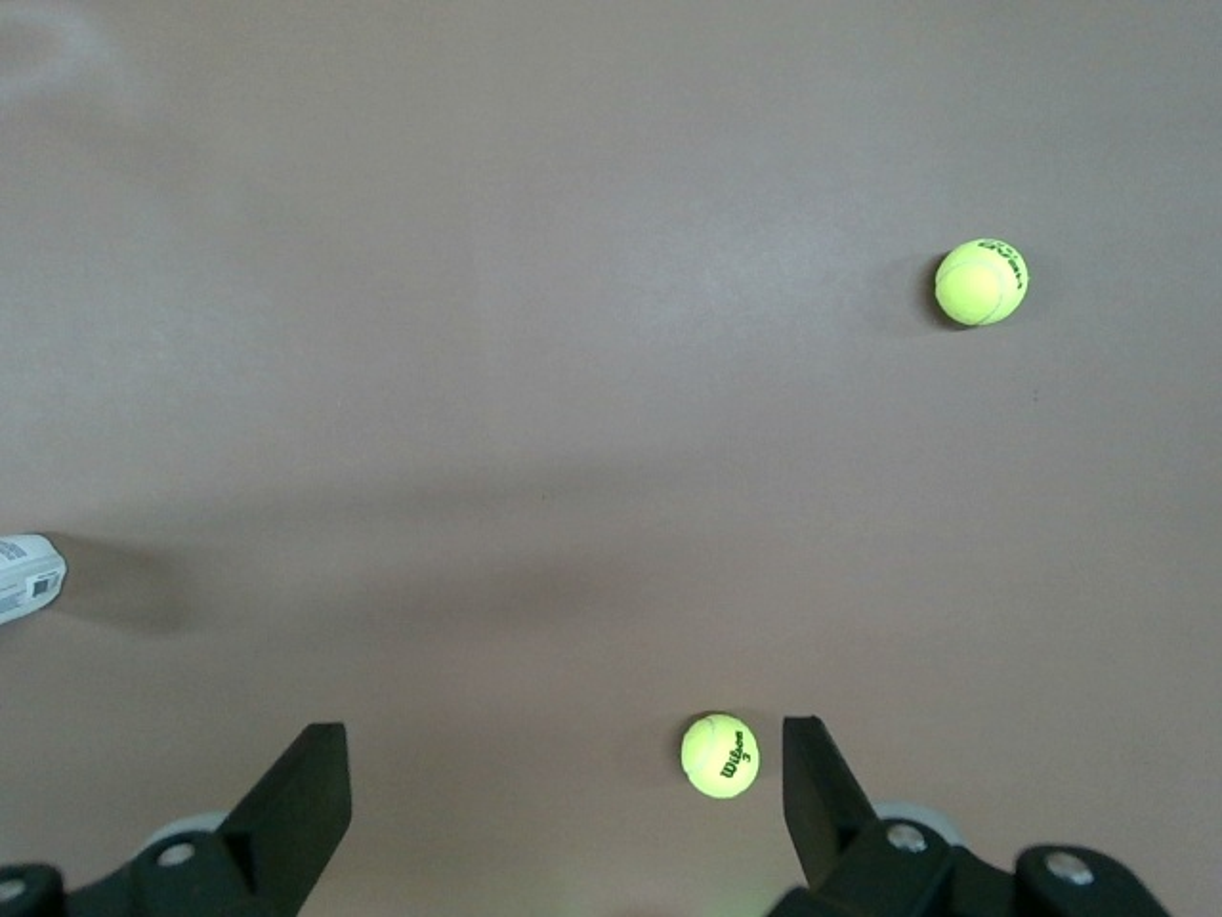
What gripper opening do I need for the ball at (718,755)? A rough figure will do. 7 cm
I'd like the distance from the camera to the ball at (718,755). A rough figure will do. 63 cm
